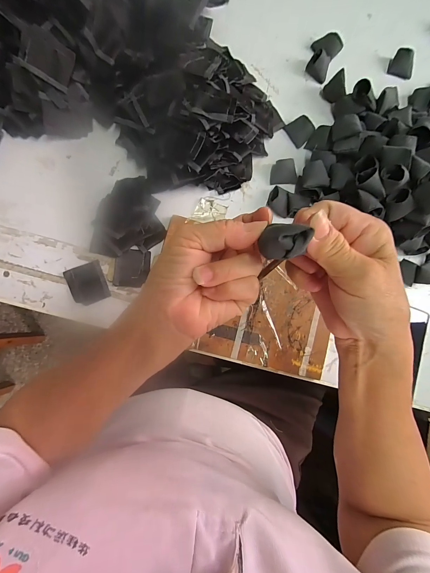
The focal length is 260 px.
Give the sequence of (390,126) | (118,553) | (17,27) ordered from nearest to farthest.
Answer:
(118,553)
(17,27)
(390,126)

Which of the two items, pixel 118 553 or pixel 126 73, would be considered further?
pixel 126 73

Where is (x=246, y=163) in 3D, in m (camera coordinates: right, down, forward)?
(0.050, -0.191, 0.423)

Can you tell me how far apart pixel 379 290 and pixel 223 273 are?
9.6 centimetres

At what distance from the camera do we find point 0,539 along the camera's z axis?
0.13m

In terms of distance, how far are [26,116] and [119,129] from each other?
4.79 inches

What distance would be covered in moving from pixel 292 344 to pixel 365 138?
0.33 m

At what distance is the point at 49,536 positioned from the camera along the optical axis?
139 mm

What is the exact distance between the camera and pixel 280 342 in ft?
1.26

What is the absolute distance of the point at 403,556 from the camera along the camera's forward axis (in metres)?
0.19

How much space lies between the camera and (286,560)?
17.1cm

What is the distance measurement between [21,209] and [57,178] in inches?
2.57

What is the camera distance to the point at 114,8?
0.36m

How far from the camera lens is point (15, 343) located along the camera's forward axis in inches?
33.78

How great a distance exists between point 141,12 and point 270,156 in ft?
0.84

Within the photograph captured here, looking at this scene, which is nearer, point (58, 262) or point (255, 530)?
point (255, 530)

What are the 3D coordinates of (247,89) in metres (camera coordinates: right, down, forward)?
(0.050, -0.296, 0.415)

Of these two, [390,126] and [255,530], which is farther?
[390,126]

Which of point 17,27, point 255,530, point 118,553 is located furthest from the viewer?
point 17,27

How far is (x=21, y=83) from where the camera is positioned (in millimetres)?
362

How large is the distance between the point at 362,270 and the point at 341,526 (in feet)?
0.89

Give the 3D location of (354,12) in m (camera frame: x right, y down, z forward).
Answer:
(0.254, -0.495, 0.503)

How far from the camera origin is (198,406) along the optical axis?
0.35 meters
